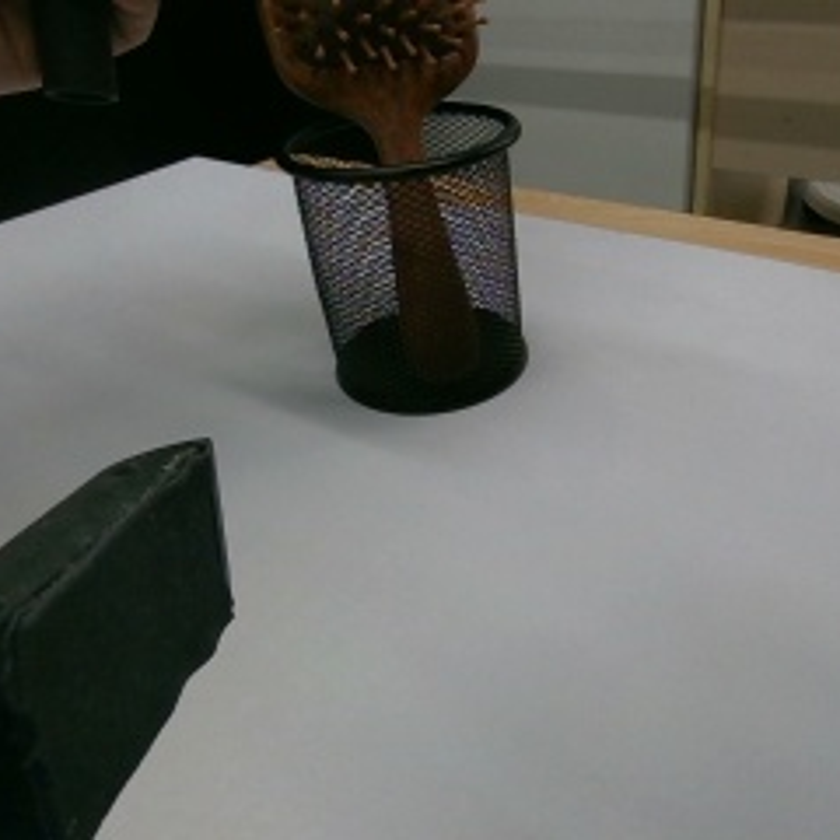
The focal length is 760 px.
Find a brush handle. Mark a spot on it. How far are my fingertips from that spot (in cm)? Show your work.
Where the fingertips would meet: pixel (566, 463), depth: about 11.2 cm
Brush handle: pixel (68, 50), depth: about 27.2 cm
Ahead = object depth - fingertip depth = 27.2 - 11.2 = 16.0 cm
Right of the fingertips: about -16.7 cm
Down from the fingertips: about -13.9 cm
Total distance = sqrt(ahead^2 + right^2 + down^2) = sqrt(16.0^2 + (-16.7)^2 + (-13.9)^2) = 27.0 cm
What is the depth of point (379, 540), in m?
0.246
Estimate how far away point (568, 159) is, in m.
1.592
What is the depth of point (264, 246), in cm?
46.4
